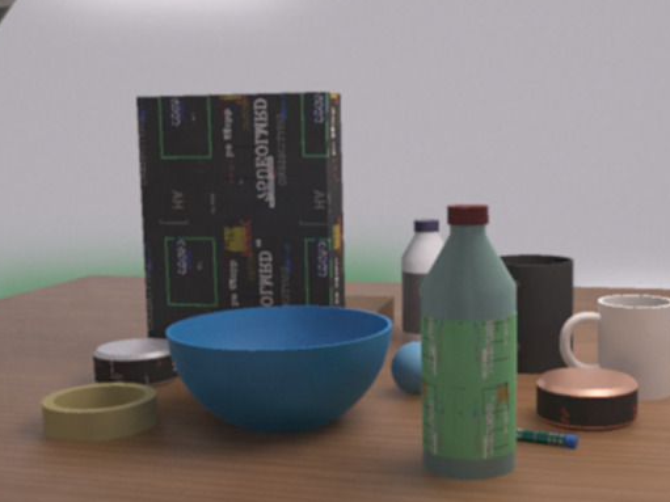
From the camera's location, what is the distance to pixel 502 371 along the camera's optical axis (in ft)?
2.228

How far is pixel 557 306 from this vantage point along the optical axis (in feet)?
3.181

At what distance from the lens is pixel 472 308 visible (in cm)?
66.7

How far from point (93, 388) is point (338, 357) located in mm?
253

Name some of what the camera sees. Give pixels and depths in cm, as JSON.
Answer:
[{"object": "box", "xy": [240, 203], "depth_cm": 100.9}, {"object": "can", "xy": [586, 399], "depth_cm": 77.5}]

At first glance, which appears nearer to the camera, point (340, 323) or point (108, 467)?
point (108, 467)

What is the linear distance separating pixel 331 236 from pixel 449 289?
33.6cm

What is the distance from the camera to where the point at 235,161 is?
1.005 m

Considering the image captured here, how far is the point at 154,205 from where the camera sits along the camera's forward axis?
103.7 centimetres

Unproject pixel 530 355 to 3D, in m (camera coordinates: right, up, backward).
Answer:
(0.197, -0.106, -0.971)

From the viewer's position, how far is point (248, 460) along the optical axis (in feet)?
2.428

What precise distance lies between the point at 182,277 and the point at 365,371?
32.1cm

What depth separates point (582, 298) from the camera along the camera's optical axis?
1411 mm

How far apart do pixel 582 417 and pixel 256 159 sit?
0.423 metres

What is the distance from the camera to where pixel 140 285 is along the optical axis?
1.648m

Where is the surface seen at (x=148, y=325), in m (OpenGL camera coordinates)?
(-0.199, -0.080, -1.056)
